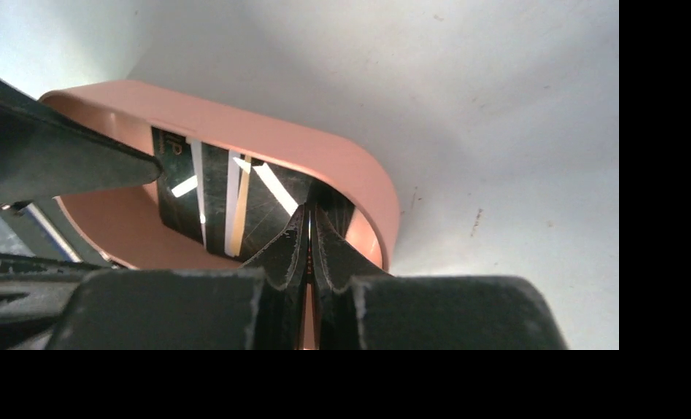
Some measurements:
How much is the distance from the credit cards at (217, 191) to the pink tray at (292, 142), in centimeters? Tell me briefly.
roughly 7.0 cm
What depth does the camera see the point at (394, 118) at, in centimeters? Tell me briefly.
13.5 cm.
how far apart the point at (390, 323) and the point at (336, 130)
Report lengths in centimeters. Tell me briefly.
About 12.2 cm apart.
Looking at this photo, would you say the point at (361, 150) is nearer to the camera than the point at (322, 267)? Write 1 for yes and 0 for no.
0
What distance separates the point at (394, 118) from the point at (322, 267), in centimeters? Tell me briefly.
I'd say 8.1 cm.
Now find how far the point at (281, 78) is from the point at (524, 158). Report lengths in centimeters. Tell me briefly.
Just about 10.8 cm.
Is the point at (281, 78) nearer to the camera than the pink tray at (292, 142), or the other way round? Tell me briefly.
The pink tray at (292, 142) sits closer.
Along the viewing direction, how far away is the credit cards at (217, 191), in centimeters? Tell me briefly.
Maybe 17.5 cm.
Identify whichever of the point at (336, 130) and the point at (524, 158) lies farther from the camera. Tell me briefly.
I think the point at (336, 130).
